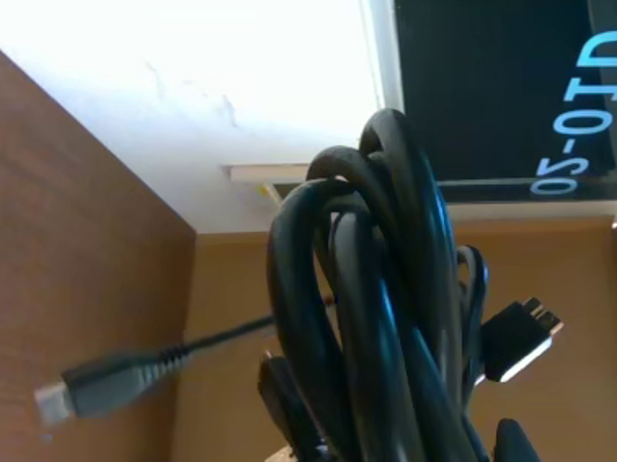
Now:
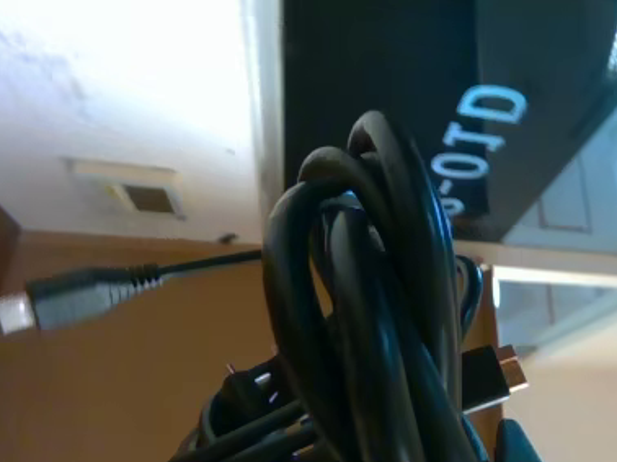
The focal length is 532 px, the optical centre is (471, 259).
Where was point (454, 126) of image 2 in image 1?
[575, 80]
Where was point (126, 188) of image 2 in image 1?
[274, 186]
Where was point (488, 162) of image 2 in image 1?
[613, 114]
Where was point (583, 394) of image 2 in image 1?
out of view
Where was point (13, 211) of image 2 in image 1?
[191, 219]
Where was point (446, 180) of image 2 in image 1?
[570, 138]
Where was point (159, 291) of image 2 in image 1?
hidden
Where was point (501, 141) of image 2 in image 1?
out of view
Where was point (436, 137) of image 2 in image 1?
[557, 96]
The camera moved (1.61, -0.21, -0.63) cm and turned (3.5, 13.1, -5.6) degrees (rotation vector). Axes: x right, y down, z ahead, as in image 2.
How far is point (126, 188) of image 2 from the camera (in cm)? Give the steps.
Same point in image 1: (274, 186)
Lens distortion: small
Without the rotation = (274, 186) rotated by (-3.5, -13.1, 5.6) degrees = (130, 185)
Shift in x = 130 - 126 = 4 px, too small to triangulate
Estimated depth ≈ 74.4 cm
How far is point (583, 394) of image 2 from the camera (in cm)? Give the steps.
Same point in image 1: out of view, so can't triangulate
Estimated depth ≈ 224.8 cm
